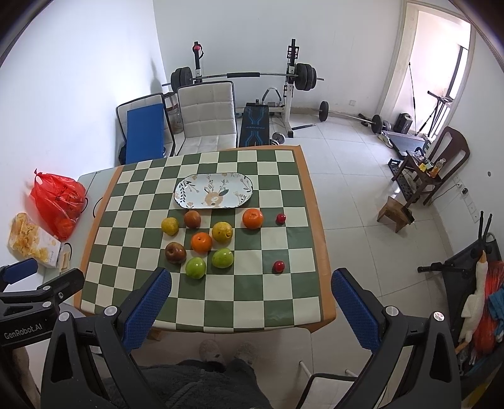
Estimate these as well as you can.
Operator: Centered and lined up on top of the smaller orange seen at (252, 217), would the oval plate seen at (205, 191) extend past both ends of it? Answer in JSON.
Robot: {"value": "yes"}
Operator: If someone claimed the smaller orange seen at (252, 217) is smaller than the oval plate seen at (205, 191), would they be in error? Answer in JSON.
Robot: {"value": "no"}
